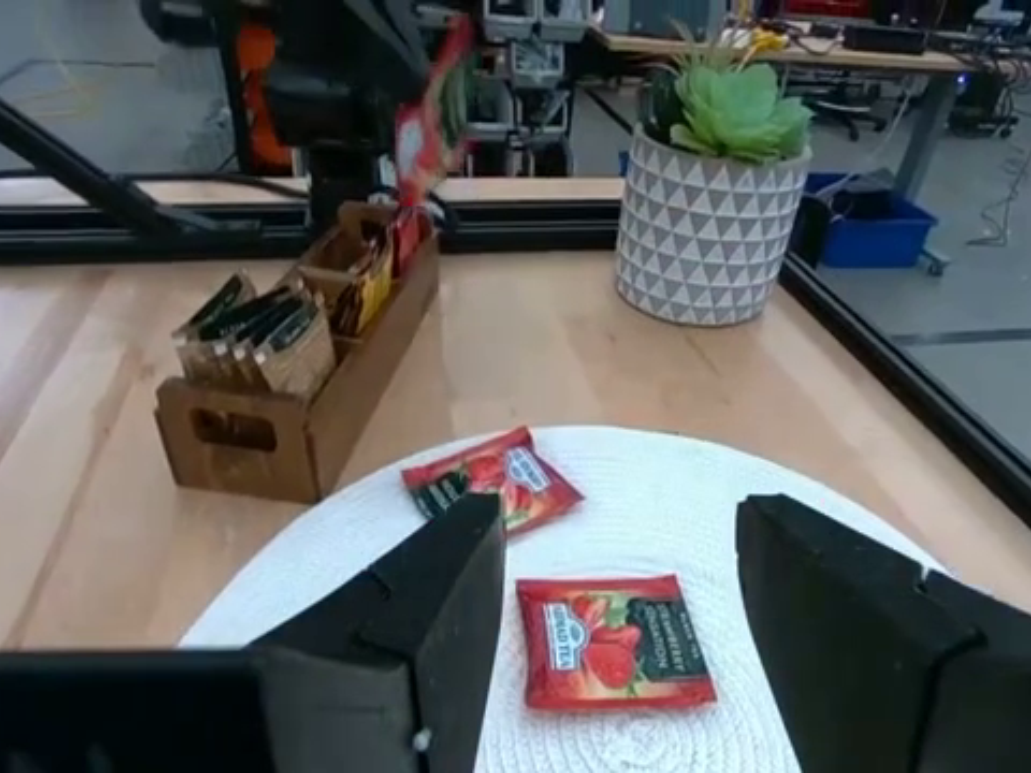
Is the red tea sachet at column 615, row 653 more than 10 centimeters wide?
no
To be placed on the white patterned pot at column 709, row 207, does the red tea sachet have to go down or up in the frame?
up
Destination is the white patterned pot at column 709, row 207. Moving the red tea sachet there: closer to the camera or farther from the camera?
farther
